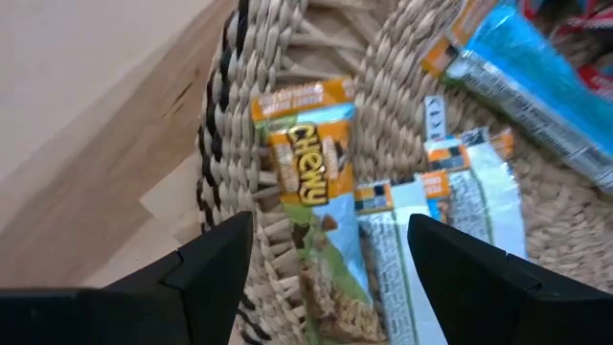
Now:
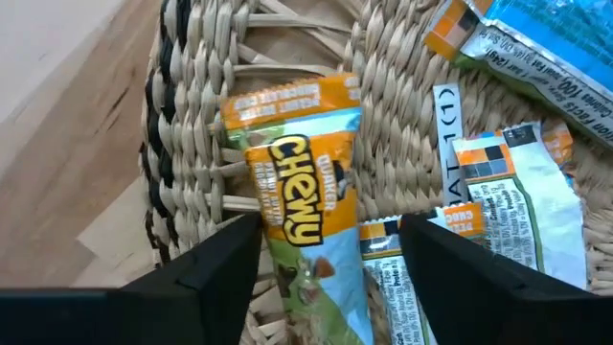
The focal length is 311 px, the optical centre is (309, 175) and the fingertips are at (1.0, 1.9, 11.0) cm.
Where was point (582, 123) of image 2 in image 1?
[532, 130]
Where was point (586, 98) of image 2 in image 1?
[533, 112]
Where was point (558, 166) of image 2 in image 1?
[503, 160]
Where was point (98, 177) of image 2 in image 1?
[161, 151]
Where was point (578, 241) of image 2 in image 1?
[517, 216]
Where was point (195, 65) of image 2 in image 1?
[247, 69]
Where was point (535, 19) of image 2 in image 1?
[498, 54]
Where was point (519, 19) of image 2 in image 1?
[488, 53]
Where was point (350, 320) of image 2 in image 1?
[350, 266]
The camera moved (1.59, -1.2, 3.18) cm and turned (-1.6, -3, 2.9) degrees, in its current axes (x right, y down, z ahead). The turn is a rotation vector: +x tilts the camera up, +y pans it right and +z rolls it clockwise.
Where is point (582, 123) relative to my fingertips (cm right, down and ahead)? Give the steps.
In image 1: (532, 130)
Lens distortion: small
Without the rotation = (532, 130) rotated by (1.6, 3, -2.9) degrees = (556, 107)
Parallax in x = 556 − 582 = -26 px
Pixels from centre = 556 − 309 = 247 px
Depth = (focal length × move right − pixels from centre × move ahead) ÷ parallax = (311 × 1.59 − 247 × 3.18) ÷ (-26) = (494.49 − 785.46) ÷ (-26) = -290.97 ÷ (-26) = 11.2 cm
Right of the camera ≈ 10.0 cm
Down from the camera ≈ -1.9 cm
Offset = (right, down, depth) − fingertips = (10.0, -1.9, 11.2) − (1.0, 1.9, 11.0) = (9.0, -3.8, 0.2) cm
Between the fingers? no
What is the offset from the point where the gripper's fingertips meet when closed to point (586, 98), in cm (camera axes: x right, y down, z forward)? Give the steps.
In image 1: (533, 112)
Lens distortion: small
Without the rotation = (533, 112) rotated by (1.6, 3, -2.9) degrees = (556, 88)
Parallax in x = 556 − 586 = -30 px
Pixels from centre = 556 − 309 = 247 px
Depth = (focal length × move right − pixels from centre × move ahead) ÷ parallax = (311 × 1.59 − 247 × 3.18) ÷ (-30) = (494.49 − 785.46) ÷ (-30) = -290.97 ÷ (-30) = 9.7 cm
Right of the camera ≈ 8.8 cm
Down from the camera ≈ -2.4 cm
Offset = (right, down, depth) − fingertips = (8.8, -2.4, 9.7) − (1.0, 1.9, 11.0) = (7.8, -4.3, -1.3) cm
Between the fingers? no
